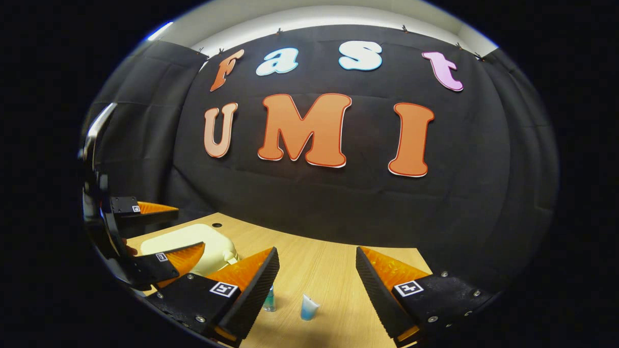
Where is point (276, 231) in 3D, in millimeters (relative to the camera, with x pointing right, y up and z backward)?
(-156, -307, -719)

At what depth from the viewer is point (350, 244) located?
0.634m

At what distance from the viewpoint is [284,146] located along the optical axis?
619 millimetres

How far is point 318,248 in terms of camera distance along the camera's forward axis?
23.86 inches

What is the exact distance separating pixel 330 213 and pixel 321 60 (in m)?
0.732

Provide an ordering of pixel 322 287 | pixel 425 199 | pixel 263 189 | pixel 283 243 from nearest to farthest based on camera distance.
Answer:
pixel 322 287, pixel 425 199, pixel 283 243, pixel 263 189

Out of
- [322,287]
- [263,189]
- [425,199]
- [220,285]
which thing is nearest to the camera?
[220,285]

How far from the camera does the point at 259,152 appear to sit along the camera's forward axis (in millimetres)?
658

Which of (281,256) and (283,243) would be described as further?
(283,243)

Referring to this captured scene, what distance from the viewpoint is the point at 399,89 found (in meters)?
0.457

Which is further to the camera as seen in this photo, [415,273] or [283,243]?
[283,243]

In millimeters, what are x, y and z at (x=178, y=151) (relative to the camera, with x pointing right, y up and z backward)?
(-911, 182, -851)

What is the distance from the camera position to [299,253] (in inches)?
22.05

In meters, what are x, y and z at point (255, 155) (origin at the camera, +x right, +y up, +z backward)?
(-0.230, 0.089, -0.668)

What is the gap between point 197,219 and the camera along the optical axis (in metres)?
0.693

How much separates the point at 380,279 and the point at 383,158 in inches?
20.00

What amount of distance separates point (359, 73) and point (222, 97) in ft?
2.282

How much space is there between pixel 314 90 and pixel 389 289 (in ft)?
2.185

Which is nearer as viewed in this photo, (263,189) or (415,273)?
(415,273)

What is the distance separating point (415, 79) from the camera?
16.70 inches

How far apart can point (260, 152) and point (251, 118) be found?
18.0 cm

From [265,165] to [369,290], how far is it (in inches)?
24.91

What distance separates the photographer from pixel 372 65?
1.548 ft
